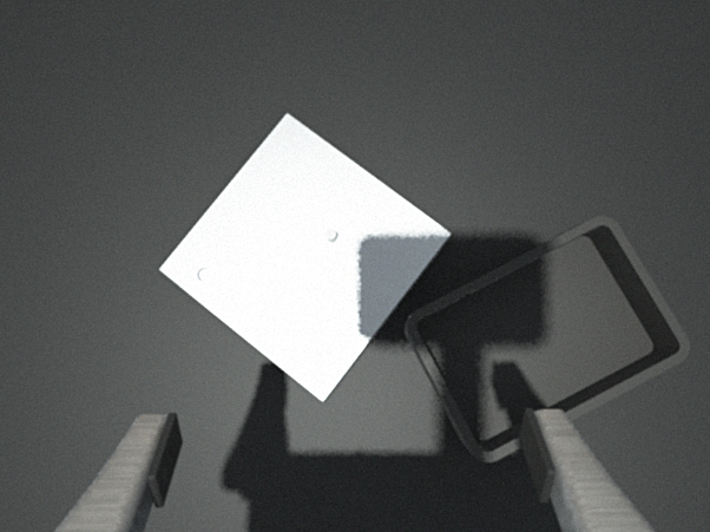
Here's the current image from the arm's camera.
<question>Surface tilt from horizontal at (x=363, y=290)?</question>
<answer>0°</answer>
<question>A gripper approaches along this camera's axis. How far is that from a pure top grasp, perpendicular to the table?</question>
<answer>9°</answer>
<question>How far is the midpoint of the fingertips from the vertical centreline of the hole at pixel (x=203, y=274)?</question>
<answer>8 cm</answer>
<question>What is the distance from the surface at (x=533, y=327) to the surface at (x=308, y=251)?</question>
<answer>9 cm</answer>
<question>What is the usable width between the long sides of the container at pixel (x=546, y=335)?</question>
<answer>5 cm</answer>
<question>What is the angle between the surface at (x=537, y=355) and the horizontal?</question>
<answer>0°</answer>
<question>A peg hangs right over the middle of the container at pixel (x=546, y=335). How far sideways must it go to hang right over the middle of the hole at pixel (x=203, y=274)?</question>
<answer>13 cm</answer>
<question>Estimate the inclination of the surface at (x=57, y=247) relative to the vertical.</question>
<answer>90°</answer>
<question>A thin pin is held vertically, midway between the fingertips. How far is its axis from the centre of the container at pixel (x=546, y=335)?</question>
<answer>7 cm</answer>
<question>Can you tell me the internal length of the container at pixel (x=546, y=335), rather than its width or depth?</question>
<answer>8 cm</answer>
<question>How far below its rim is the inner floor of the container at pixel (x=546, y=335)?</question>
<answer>2 cm</answer>
